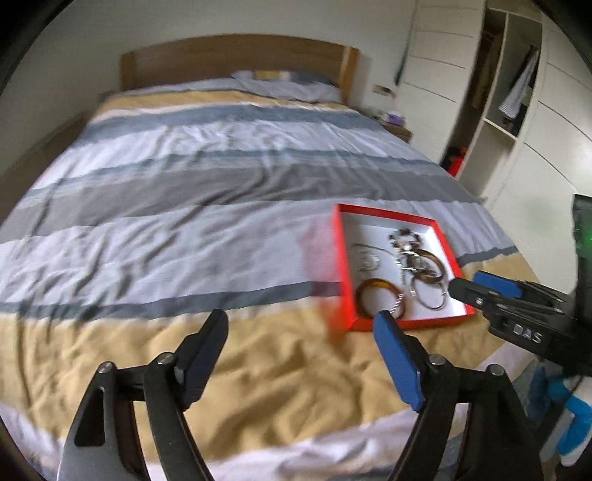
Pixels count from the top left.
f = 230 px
<question>Depth reading at the point at 273,371?
A) 34 centimeters
B) 13 centimeters
C) 8 centimeters
D) 21 centimeters</question>
<answer>D)</answer>
<question>From this vantage point, how far off is the point at 373,232?
A) 82 centimeters
B) 39 centimeters</question>
<answer>B)</answer>
<question>From the camera, how far is the point at 304,129?
A) 41 centimeters
B) 255 centimeters
C) 76 centimeters
D) 139 centimeters</question>
<answer>C)</answer>
<question>dist the point at 304,129 to the point at 242,304?
A) 41 centimeters
B) 72 centimeters
C) 24 centimeters
D) 13 centimeters</question>
<answer>B)</answer>
<question>dist the point at 232,97 to the point at 273,371?
A) 38 centimeters
B) 134 centimeters
C) 71 centimeters
D) 252 centimeters</question>
<answer>B)</answer>
<question>Work out how far the point at 242,304 is from the camera's viewpoint.
A) 26 centimeters
B) 18 centimeters
C) 38 centimeters</question>
<answer>A)</answer>
